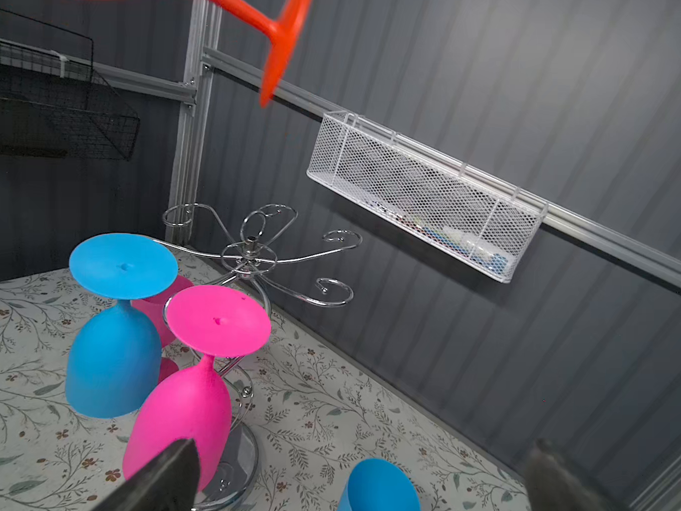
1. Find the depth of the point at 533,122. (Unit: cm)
53.2 cm.
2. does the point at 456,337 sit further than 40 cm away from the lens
Yes.
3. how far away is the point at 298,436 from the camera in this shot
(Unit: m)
0.570 m.
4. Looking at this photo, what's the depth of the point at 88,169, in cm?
77.1 cm.
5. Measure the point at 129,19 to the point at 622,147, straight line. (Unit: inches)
35.9 in.
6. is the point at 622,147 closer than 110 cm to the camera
Yes.
